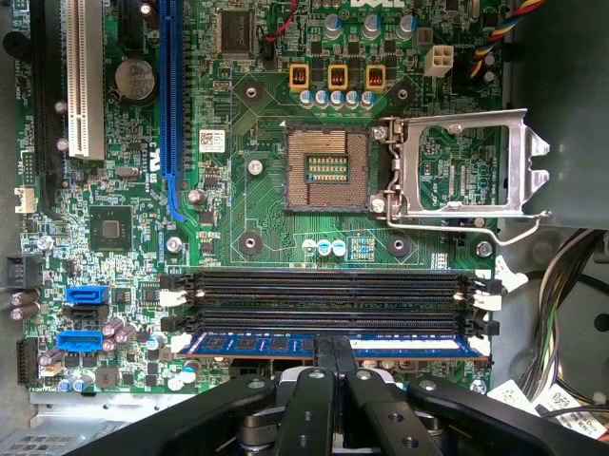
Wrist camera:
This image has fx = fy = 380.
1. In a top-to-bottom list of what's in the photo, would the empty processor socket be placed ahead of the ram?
yes
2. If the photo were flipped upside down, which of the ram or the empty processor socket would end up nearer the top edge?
the ram
